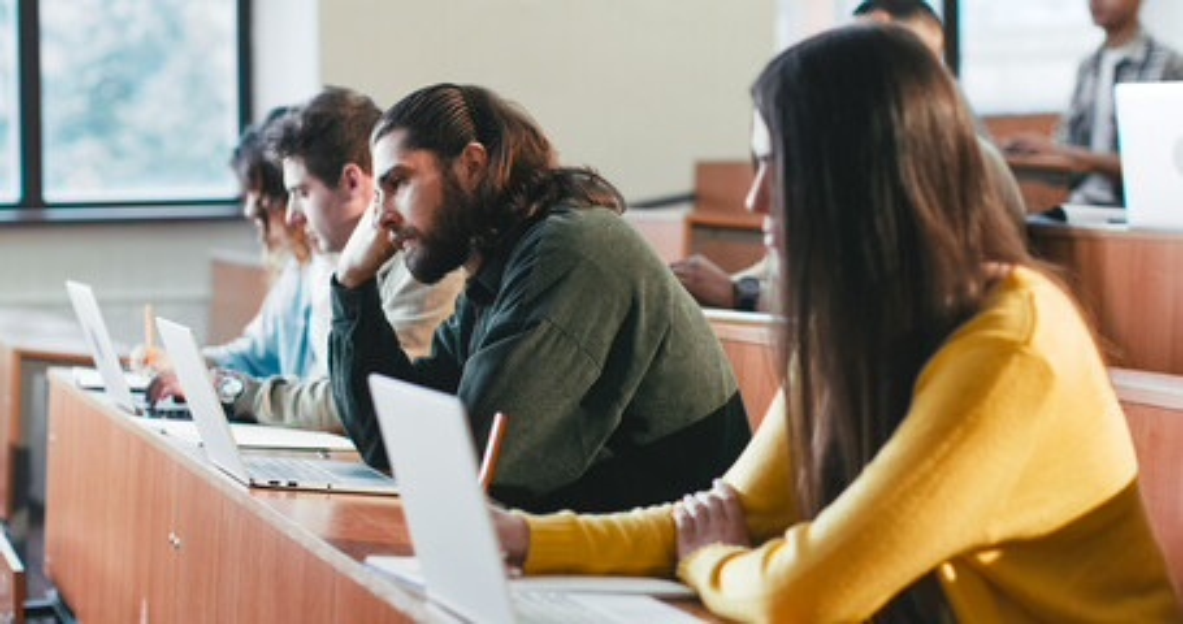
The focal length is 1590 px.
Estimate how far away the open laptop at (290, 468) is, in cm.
213.7
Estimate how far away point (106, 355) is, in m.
2.752
